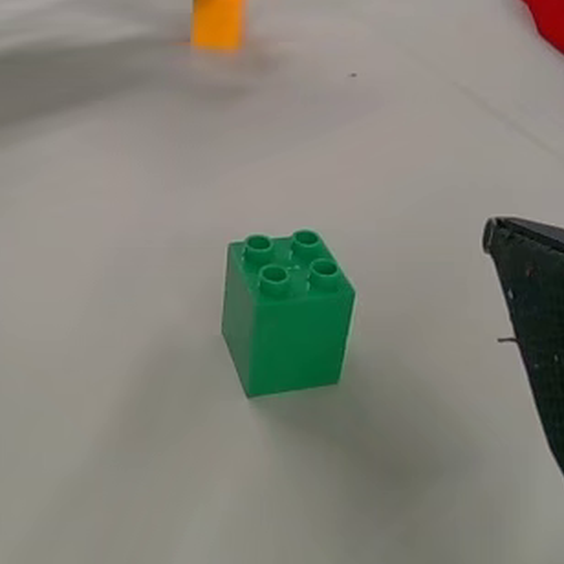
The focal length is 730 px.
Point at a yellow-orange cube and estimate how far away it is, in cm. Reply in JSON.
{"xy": [216, 19], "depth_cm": 47.6}
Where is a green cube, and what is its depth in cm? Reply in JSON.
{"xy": [286, 288], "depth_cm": 21.4}
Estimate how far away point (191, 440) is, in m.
0.211
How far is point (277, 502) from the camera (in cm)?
19.3
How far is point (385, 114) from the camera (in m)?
0.412
